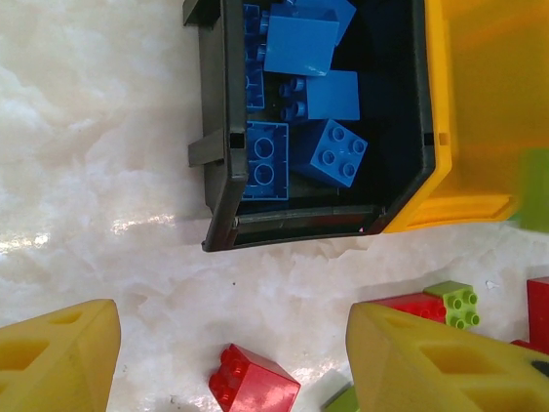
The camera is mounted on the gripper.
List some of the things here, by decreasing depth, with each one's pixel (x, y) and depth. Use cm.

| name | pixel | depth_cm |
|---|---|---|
| red toy block | [537, 289] | 33.7 |
| green toy block | [459, 300] | 28.6 |
| green toy block | [533, 213] | 27.0 |
| blue toy block | [334, 96] | 24.2 |
| blue toy block | [255, 98] | 23.2 |
| blue toy block | [267, 144] | 23.0 |
| blue toy block | [328, 152] | 23.0 |
| red toy block | [245, 381] | 21.7 |
| blue toy block | [300, 40] | 21.6 |

